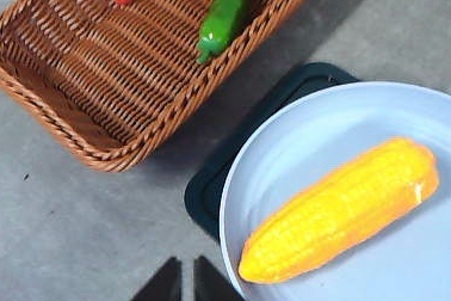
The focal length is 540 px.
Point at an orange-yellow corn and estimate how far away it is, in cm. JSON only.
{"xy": [368, 192], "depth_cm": 31.9}
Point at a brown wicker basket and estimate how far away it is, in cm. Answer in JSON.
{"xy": [107, 73], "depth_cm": 45.8}
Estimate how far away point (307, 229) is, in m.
0.321
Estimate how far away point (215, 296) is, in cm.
9.7
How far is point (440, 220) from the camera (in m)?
0.345
